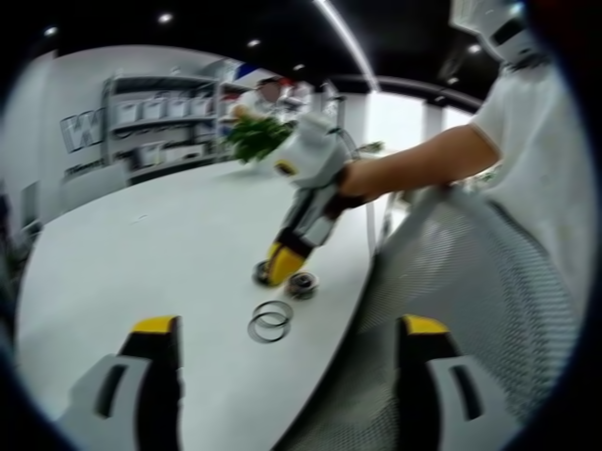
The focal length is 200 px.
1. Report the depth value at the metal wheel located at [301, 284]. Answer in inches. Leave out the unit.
10.2
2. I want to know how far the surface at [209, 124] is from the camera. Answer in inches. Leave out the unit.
97.9
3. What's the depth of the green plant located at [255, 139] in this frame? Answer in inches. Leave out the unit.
33.3
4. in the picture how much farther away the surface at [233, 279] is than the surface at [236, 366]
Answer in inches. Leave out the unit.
4.9
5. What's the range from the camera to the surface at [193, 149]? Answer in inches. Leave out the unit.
88.5
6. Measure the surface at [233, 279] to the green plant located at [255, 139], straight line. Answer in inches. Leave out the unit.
29.6
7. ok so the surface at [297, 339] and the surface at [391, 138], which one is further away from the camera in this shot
surface at [391, 138]
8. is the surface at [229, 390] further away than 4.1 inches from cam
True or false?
true
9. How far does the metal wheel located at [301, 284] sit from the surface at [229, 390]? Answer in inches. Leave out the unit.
6.5
